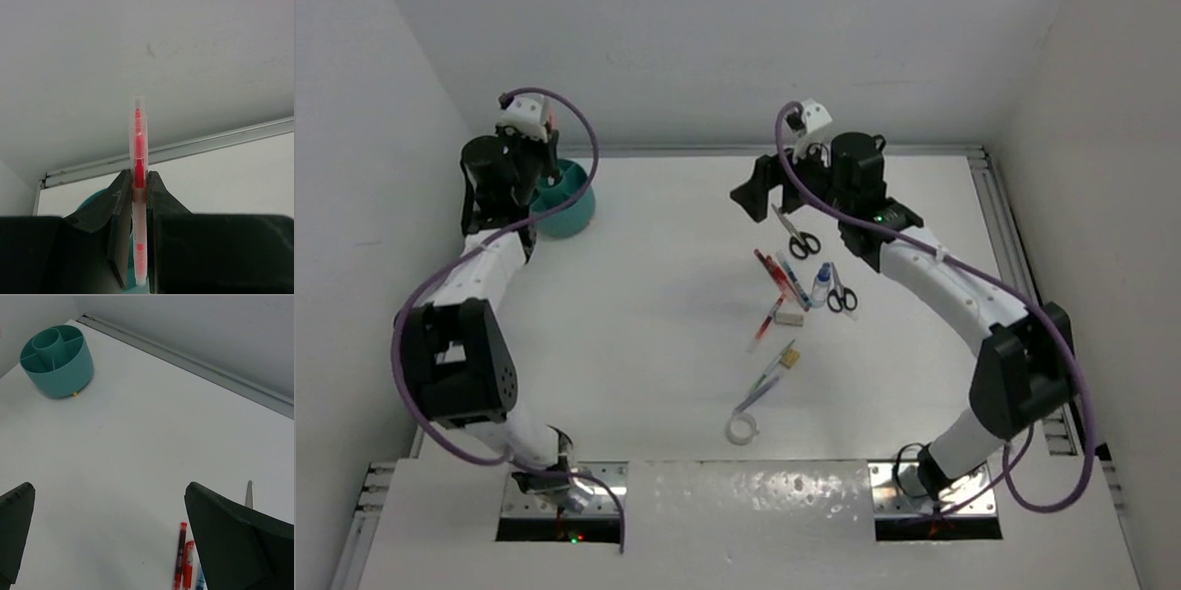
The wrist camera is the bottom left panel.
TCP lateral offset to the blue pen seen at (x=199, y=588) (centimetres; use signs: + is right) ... 12.1
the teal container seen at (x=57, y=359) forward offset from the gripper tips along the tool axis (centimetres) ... 40.8
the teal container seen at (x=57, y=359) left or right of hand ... left
